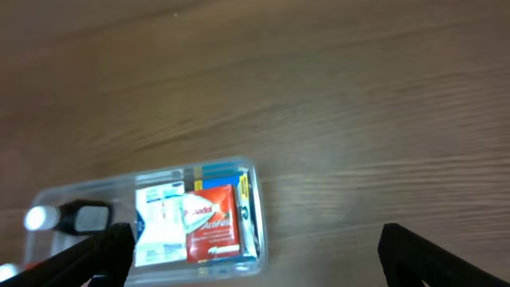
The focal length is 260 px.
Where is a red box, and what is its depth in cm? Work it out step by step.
Pixel: (213, 243)
Edges: (207, 189), (214, 258)
Span in the image = sqrt((214 - 207)^2 + (258 - 189)^2) = 69 px
Physical span: about 8.4 cm
Depth = focal length * physical span / span in the image = 260 * 8.4 / 69 = 31.7 cm
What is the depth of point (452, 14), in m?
0.402
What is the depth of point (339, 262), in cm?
34.4
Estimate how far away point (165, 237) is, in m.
0.359
